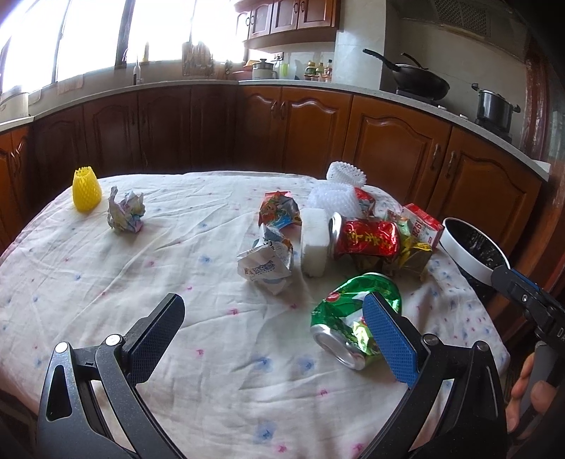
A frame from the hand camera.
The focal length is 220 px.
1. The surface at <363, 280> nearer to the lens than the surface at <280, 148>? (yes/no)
yes
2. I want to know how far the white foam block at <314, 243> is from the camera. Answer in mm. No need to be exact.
220mm
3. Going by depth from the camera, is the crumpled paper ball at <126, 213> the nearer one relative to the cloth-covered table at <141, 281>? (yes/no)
no
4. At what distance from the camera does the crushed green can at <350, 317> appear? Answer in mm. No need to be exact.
170mm
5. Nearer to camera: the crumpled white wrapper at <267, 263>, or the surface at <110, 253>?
the crumpled white wrapper at <267, 263>
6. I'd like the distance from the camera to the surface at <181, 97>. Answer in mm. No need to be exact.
1080mm
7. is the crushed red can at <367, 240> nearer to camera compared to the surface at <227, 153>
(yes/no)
yes
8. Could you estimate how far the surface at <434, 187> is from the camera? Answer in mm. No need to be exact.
660mm
